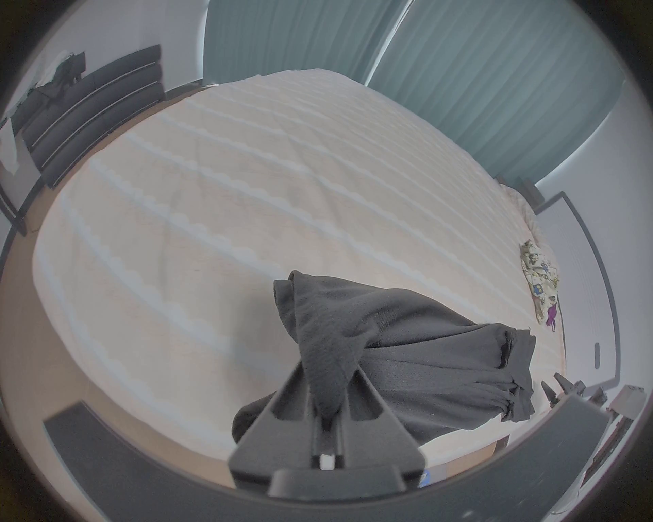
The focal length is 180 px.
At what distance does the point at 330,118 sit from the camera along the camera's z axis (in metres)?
0.357

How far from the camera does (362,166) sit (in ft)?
0.969

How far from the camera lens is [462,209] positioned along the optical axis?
0.384 meters

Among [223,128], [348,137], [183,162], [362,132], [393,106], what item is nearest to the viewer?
[183,162]

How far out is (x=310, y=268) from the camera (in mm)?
179

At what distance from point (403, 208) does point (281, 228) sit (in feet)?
0.693

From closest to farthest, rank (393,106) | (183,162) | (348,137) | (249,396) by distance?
(249,396) < (183,162) < (348,137) < (393,106)

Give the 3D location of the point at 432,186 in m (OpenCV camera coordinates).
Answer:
(0.257, -0.179, 0.368)

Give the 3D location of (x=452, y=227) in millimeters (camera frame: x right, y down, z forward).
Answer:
(264, -70, 318)

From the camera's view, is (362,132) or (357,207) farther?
(362,132)

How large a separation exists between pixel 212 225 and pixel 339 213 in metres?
0.151

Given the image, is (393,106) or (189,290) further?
(393,106)

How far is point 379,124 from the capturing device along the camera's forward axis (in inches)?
17.56

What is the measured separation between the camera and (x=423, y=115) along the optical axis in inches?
40.39

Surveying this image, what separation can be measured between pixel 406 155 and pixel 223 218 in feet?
1.498

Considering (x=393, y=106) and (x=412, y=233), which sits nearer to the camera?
(x=412, y=233)

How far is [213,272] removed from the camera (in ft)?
0.474

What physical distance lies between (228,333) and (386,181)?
0.330 metres

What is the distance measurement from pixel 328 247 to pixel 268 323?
101 millimetres

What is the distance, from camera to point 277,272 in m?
0.166

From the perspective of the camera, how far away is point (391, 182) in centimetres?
30.5

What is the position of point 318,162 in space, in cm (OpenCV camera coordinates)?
(-1.1, -15.6, 25.9)

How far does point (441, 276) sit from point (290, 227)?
234 mm
